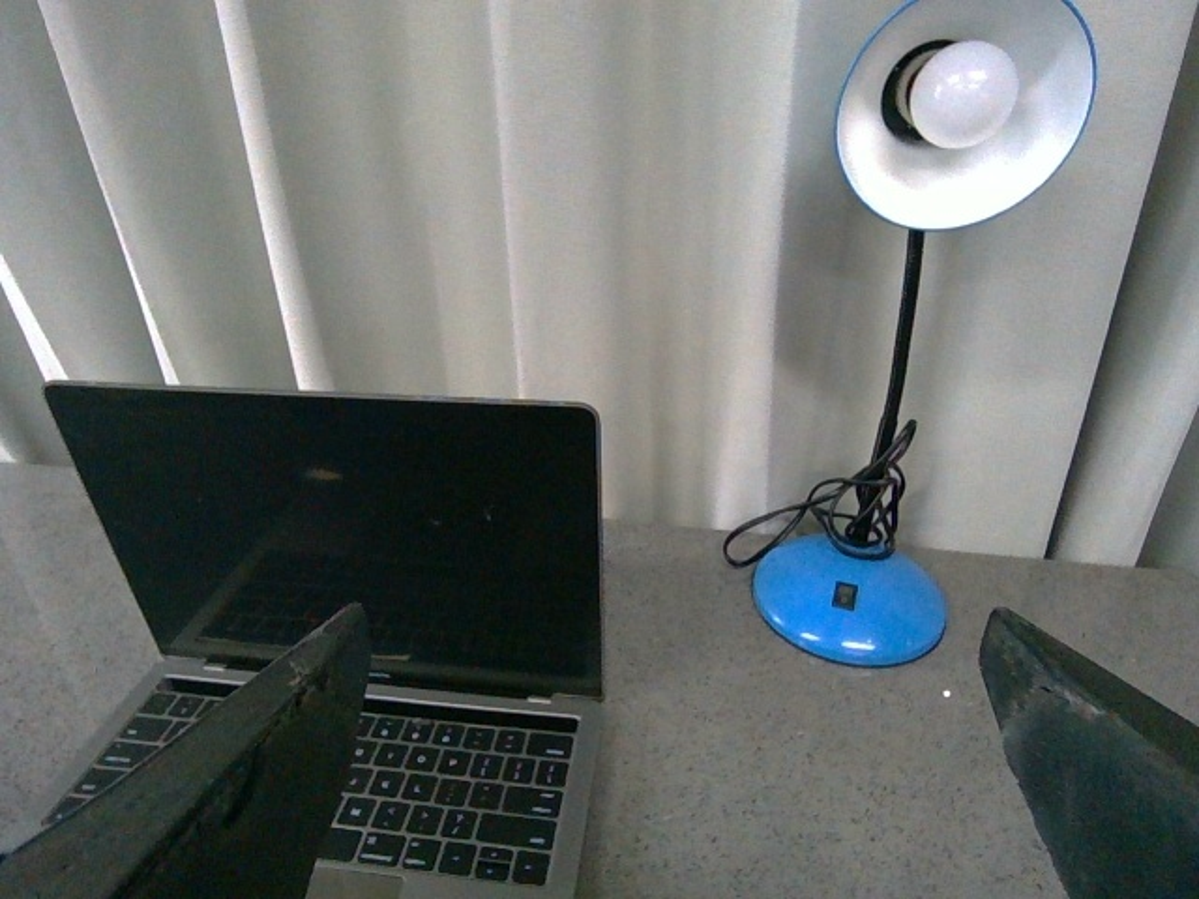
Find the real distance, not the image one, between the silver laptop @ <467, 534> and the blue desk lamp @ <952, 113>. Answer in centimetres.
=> 32.2 cm
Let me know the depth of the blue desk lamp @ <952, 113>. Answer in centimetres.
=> 35.9 cm
